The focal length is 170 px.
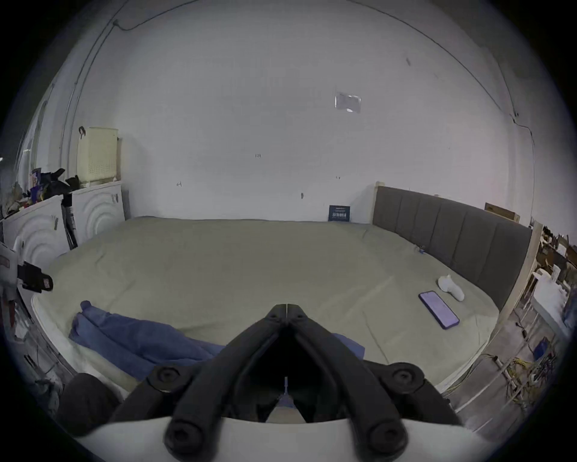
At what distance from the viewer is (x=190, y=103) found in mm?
951

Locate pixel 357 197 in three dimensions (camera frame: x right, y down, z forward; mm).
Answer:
(552, -275, 1283)

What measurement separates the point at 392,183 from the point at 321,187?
0.65m

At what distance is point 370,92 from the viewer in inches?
39.46

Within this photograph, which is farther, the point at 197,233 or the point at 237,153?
the point at 237,153

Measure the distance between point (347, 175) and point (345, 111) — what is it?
1.702 feet

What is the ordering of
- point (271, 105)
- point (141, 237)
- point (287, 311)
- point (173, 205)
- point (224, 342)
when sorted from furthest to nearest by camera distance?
point (173, 205) → point (271, 105) → point (141, 237) → point (224, 342) → point (287, 311)

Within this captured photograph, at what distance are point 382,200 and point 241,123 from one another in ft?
3.86

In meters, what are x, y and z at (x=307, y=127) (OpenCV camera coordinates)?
(0.141, -0.760, 1.097)

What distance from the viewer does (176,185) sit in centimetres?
114.7

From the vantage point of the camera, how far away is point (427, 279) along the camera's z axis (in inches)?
19.26

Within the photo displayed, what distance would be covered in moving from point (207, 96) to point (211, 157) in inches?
20.53

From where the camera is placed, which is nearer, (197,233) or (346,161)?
(197,233)

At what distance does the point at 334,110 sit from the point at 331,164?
44.1 centimetres

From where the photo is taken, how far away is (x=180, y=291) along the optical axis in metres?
0.41

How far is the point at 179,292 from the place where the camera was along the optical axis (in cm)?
40.6

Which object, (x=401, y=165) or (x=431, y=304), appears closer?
(x=431, y=304)

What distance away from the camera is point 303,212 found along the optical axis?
1.29 meters

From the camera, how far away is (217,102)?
3.215 ft

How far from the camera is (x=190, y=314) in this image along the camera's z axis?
341mm

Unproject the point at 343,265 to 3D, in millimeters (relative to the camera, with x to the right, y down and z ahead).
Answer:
(208, 128, 622)

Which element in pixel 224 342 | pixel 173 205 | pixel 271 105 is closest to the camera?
pixel 224 342

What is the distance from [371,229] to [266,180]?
2.664ft
